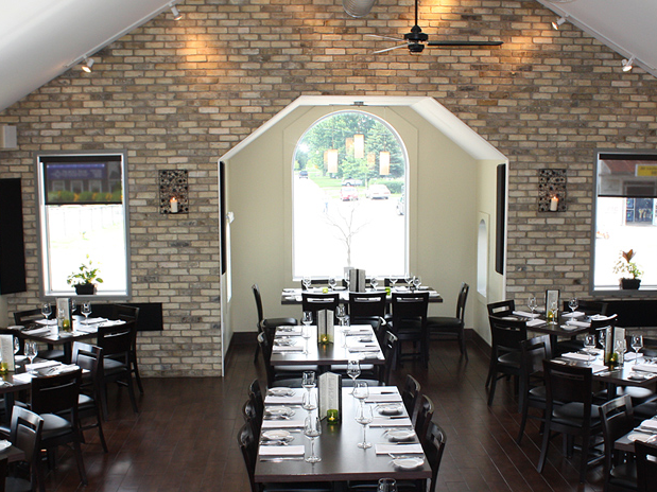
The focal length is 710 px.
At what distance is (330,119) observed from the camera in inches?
434

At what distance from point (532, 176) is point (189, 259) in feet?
14.6

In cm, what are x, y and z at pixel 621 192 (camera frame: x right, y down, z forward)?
(378, -69, 921)

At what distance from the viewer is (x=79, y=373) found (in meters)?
5.90

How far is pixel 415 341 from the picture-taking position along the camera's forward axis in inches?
389

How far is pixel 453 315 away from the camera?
11.1m

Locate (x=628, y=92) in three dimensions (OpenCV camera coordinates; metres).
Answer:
(3.77, -1.93, 8.95)

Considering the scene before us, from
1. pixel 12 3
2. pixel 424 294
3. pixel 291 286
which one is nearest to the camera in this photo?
pixel 12 3

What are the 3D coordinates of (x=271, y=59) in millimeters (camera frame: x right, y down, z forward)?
(-691, -2246, 8603)

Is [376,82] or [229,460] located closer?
[229,460]

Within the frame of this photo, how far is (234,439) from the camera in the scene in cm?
699

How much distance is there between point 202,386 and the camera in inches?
341

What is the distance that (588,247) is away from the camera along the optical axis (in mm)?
9149

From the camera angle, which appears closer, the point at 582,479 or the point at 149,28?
the point at 582,479

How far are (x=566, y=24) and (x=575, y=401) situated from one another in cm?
494

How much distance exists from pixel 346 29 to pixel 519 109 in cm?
237

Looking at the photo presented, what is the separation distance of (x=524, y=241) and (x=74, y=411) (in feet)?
19.0

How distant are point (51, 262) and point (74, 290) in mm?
472

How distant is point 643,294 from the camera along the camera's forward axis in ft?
30.4

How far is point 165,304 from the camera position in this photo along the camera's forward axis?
8942mm

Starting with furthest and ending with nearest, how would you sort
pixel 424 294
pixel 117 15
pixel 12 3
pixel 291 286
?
pixel 291 286 → pixel 424 294 → pixel 117 15 → pixel 12 3

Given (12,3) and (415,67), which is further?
(415,67)

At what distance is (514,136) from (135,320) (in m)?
5.11
